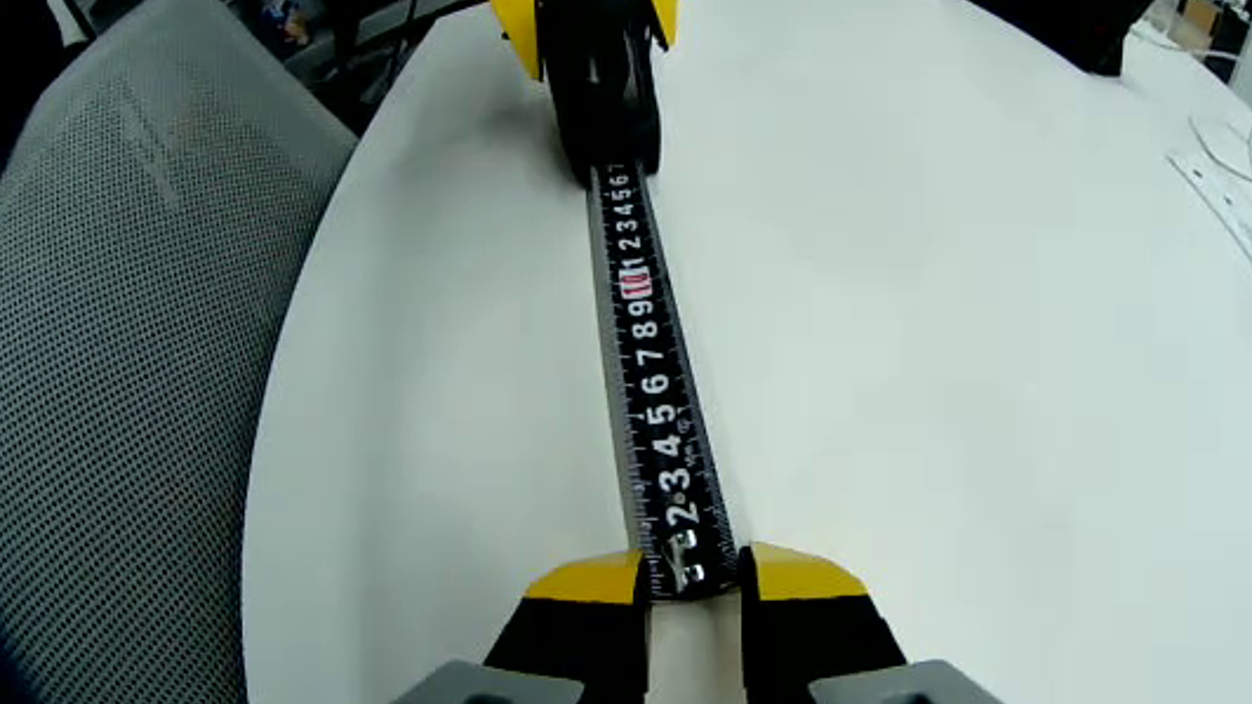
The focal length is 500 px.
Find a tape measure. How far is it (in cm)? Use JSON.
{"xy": [664, 455], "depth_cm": 13.5}
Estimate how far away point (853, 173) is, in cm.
21.4
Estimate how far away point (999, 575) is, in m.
0.110
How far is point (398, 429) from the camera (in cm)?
15.4
